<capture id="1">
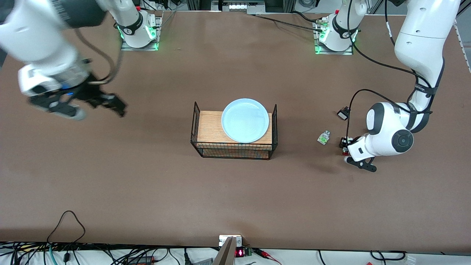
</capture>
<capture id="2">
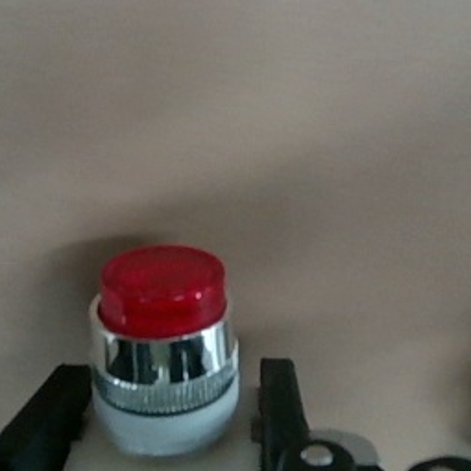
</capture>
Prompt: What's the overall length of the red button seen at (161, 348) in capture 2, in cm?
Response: ~4cm

